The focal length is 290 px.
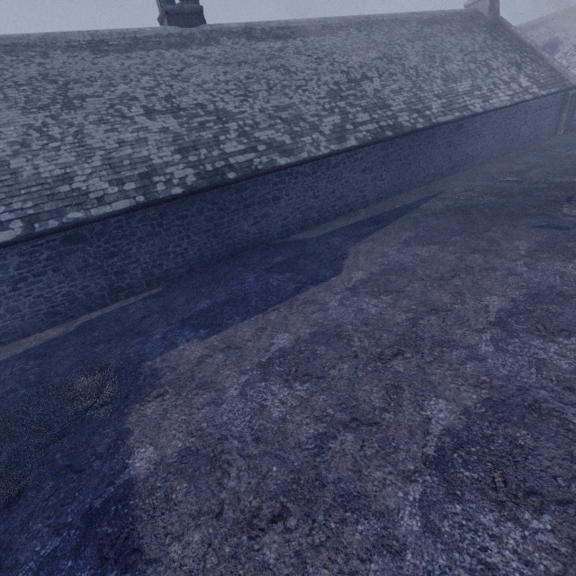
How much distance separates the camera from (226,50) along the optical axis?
13766mm

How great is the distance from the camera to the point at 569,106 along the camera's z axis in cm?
1988

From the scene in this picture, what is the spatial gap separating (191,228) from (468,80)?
1845 cm

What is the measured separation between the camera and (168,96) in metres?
11.5

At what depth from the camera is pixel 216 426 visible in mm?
4855

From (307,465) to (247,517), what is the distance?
97 centimetres

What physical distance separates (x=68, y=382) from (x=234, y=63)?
1463 centimetres

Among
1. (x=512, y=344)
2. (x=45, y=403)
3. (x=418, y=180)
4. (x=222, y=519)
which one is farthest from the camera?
(x=418, y=180)

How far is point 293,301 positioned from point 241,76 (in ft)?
37.8

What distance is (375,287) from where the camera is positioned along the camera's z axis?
7.68 m

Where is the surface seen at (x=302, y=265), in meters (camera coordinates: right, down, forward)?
(0.50, -0.74, 9.73)

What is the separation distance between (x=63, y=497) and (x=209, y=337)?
3708 millimetres

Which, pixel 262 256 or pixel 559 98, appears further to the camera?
pixel 559 98

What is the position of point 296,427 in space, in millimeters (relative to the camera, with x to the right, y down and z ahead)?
(135, 2209, 4547)

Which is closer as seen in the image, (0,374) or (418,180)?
(0,374)

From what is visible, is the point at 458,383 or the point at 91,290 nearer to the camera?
the point at 458,383

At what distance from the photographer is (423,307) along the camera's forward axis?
21.6 feet

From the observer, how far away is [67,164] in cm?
923

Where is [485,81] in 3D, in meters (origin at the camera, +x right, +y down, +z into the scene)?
(11.85, -12.39, 17.28)

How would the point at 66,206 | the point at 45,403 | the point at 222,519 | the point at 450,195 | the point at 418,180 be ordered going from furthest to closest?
the point at 418,180, the point at 450,195, the point at 66,206, the point at 45,403, the point at 222,519

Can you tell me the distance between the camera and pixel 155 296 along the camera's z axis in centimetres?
984

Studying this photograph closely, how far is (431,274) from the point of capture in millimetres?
7703

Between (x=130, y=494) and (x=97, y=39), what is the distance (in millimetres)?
16518
